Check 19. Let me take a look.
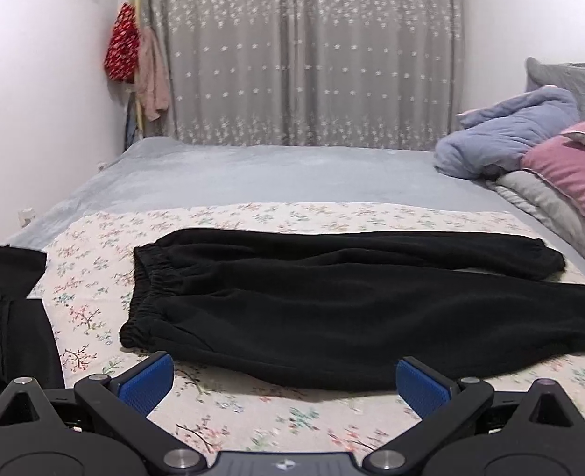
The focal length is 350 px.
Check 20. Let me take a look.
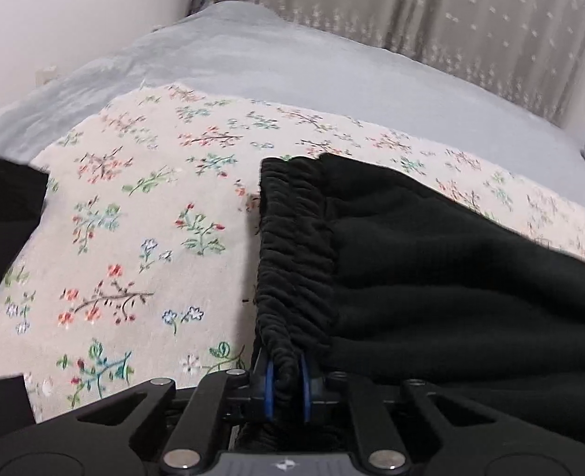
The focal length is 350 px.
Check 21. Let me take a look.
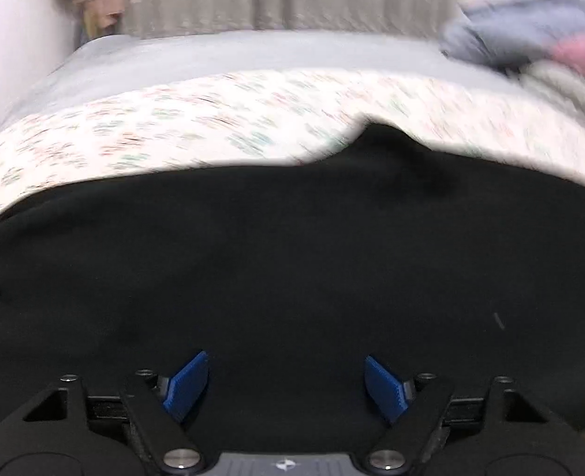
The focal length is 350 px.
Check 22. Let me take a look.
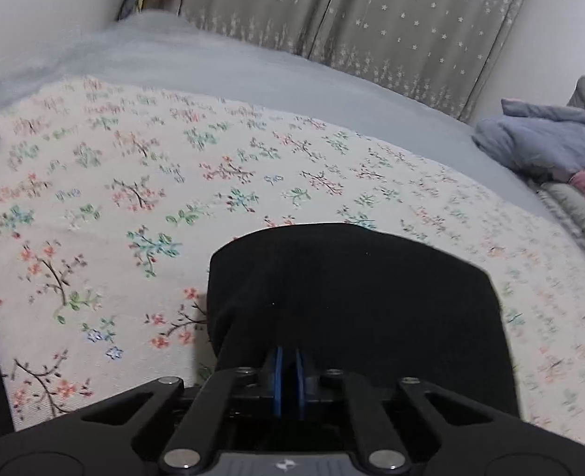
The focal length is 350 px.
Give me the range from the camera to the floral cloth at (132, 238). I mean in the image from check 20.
20.9 centimeters.

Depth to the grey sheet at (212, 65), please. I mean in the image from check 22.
78.3 centimeters.

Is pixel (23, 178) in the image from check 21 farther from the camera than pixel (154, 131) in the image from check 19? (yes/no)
No.

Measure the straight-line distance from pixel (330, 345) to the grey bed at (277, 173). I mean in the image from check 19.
83.7 centimeters.

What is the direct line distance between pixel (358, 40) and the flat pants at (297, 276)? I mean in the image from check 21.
99.0 centimeters.

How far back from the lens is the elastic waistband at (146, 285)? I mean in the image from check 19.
47.8 centimeters.

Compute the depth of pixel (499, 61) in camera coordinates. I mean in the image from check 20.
160.2 centimeters.

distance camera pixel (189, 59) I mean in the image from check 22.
79.2 centimeters.

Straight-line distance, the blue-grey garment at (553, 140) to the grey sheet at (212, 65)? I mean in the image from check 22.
103.3 centimeters.

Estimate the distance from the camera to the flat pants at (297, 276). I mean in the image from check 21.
16.1 centimeters.

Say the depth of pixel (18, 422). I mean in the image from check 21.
5.3 centimeters.

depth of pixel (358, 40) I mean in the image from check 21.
90.8 centimeters.

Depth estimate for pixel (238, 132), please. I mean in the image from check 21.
32.8 centimeters.

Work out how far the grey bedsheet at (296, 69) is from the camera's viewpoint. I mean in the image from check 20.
56.9 centimeters.

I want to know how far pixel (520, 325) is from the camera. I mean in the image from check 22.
32.3 centimeters.

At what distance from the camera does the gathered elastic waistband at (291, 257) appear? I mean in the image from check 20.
17.2 centimeters.

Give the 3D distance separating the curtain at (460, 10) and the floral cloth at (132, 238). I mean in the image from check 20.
213.5 centimeters.

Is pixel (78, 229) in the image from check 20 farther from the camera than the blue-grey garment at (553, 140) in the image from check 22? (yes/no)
No.

